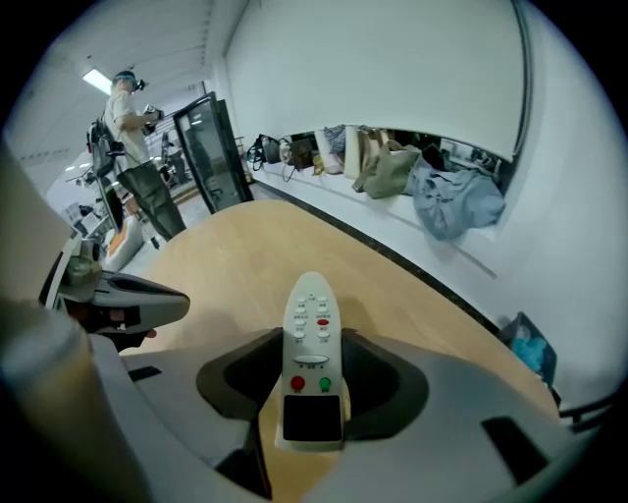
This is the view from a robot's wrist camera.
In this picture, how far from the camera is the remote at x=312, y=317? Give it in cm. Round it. 10 centimeters
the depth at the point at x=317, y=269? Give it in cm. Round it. 22 centimeters
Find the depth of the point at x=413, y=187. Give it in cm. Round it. 47 centimeters
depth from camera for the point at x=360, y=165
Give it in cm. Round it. 61 centimeters
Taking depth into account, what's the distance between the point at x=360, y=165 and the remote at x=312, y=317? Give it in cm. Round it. 71 centimeters
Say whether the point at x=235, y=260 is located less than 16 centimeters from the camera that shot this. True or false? false
